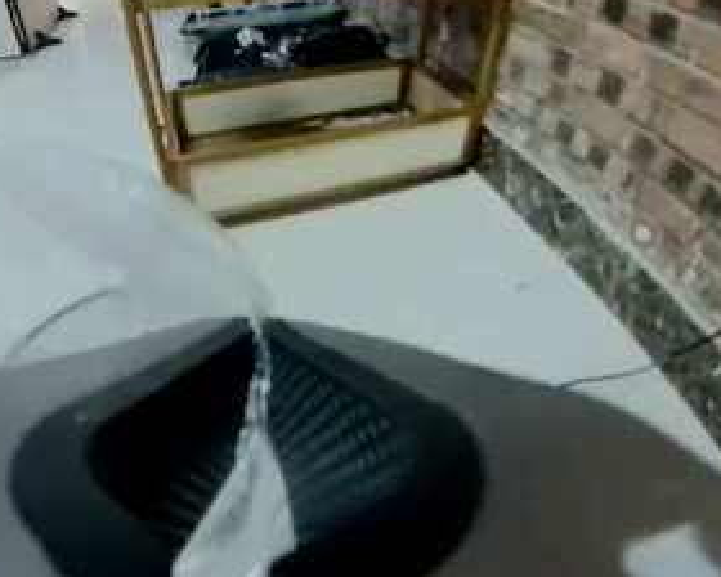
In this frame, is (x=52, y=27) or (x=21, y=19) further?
(x=52, y=27)

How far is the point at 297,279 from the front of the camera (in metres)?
0.676

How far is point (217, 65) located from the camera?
97.5 cm

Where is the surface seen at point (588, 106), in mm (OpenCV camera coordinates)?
(400, -269, 594)

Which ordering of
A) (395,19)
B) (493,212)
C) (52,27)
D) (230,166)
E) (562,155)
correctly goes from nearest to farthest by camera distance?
1. (230,166)
2. (562,155)
3. (493,212)
4. (395,19)
5. (52,27)

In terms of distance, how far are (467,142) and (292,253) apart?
0.438 m

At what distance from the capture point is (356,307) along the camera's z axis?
66.1 centimetres

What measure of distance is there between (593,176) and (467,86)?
0.349 m

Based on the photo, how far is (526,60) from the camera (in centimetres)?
65.8

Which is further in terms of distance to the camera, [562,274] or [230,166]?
[562,274]

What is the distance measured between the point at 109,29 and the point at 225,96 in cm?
144.6

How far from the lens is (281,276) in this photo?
0.676 metres

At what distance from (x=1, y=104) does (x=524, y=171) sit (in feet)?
5.503

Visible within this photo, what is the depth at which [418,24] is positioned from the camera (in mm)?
886

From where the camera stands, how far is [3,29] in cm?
102.2

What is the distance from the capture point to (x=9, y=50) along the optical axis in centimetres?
111.1

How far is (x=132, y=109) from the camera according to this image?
0.954 metres

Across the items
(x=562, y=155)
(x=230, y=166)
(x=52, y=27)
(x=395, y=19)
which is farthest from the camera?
(x=52, y=27)

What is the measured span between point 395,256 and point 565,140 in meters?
0.374

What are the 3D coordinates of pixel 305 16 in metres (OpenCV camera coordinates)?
(-0.161, -0.957, 1.156)

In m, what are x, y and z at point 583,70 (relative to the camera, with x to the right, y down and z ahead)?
(0.394, -0.323, 0.569)

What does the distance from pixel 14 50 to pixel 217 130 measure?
149.0 cm

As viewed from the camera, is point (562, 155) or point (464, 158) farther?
point (464, 158)
